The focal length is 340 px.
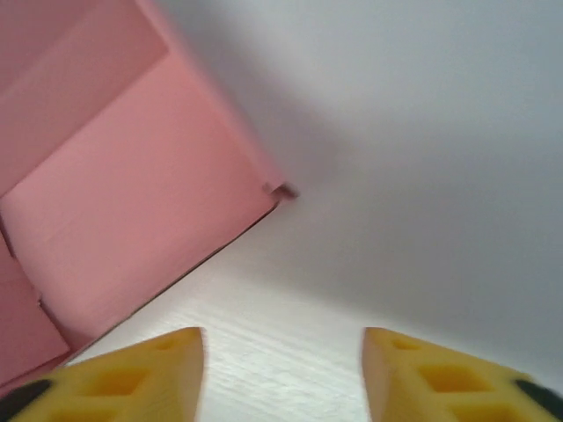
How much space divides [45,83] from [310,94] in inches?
5.65

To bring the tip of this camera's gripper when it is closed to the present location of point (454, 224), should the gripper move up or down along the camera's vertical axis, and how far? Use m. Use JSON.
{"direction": "up", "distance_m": 0.030}

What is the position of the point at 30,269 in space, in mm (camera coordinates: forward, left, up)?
(182, 135, -31)

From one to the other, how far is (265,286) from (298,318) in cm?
2.1

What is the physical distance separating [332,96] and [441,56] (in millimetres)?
49

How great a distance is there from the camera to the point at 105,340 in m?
0.171

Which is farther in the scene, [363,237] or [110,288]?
[110,288]

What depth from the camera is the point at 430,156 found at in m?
0.145

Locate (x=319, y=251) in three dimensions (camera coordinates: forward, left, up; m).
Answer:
(0.152, -0.016, -0.018)

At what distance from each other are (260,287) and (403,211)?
7.1cm

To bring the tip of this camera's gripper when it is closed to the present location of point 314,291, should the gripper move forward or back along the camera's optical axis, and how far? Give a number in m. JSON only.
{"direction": "forward", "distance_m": 0.058}

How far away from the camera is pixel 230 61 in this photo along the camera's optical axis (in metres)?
0.166

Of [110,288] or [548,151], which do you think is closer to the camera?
[548,151]

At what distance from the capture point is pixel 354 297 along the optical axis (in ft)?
0.484

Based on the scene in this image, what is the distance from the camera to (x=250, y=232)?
0.159 meters

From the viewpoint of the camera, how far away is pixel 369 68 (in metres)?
0.152

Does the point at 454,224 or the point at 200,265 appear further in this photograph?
the point at 200,265

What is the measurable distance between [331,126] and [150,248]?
0.104 m

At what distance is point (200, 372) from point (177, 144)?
11.3 centimetres

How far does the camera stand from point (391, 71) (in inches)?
5.92

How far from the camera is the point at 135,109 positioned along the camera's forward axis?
0.174 meters

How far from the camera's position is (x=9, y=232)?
18.6cm

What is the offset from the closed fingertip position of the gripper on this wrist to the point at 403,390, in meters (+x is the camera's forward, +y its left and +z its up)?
(-0.028, -0.022, 0.001)

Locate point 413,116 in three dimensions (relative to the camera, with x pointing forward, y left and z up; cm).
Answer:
(14.7, -5.6, 4.1)

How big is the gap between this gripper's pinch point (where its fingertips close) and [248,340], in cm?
6.9
